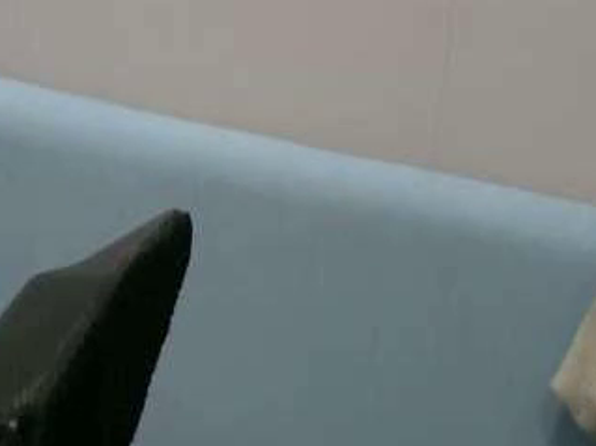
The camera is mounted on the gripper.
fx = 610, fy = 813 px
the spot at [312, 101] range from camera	87.2 cm
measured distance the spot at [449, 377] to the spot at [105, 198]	46.3 cm
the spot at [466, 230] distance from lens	72.1 cm
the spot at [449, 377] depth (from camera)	73.8 cm
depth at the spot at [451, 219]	72.7 cm
